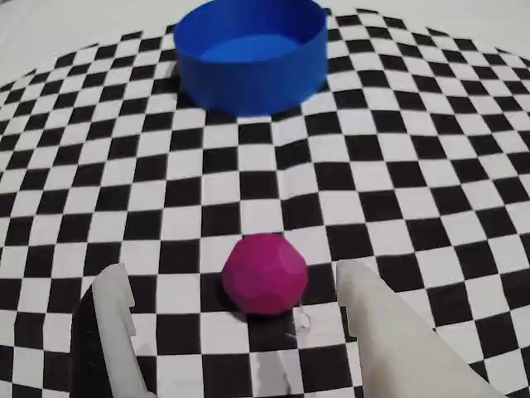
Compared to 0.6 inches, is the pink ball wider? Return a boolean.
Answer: True
